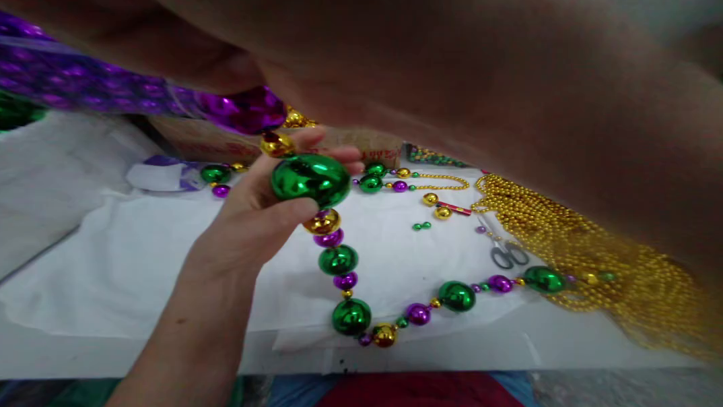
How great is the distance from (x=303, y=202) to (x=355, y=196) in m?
0.39

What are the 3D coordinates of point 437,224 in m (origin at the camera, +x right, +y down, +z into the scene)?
(0.167, 0.061, 0.464)

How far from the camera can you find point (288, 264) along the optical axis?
404mm

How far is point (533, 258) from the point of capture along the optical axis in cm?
39.4

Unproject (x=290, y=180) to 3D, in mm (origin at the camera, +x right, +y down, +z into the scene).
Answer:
(-47, -20, 148)

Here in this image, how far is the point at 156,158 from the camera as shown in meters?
0.55

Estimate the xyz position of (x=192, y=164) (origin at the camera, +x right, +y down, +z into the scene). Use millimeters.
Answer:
(-386, -122, 530)

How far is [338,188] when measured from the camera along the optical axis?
6.38 inches

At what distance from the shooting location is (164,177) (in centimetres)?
49.5

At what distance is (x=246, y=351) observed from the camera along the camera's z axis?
34.1 cm

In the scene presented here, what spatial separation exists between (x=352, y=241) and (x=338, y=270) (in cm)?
14.3

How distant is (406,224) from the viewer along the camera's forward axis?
467 mm

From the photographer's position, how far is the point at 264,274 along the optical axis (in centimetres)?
39.7

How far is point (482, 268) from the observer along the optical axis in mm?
405
